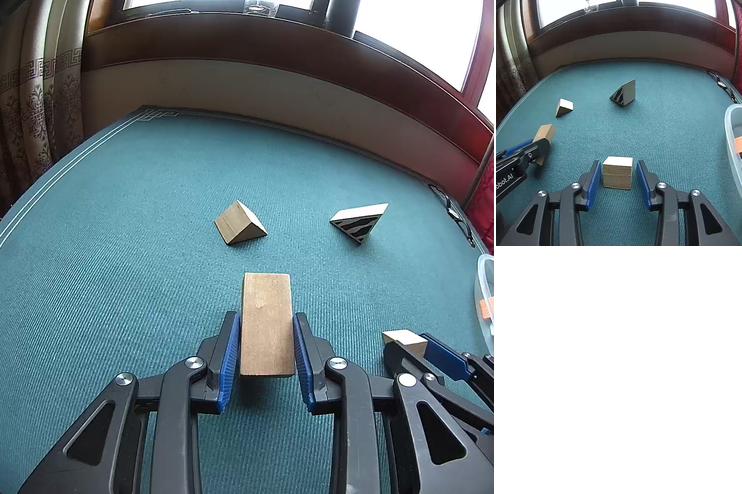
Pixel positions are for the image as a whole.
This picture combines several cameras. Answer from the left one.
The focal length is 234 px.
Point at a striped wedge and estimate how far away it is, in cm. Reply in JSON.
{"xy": [359, 222], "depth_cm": 21.3}
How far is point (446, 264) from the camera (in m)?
0.242
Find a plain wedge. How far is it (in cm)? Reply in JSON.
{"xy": [240, 223], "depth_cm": 18.5}
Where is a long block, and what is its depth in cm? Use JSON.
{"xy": [267, 323], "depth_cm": 11.7}
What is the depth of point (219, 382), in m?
0.071
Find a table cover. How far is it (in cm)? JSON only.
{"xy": [112, 228], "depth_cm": 17.1}
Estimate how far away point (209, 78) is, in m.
0.363
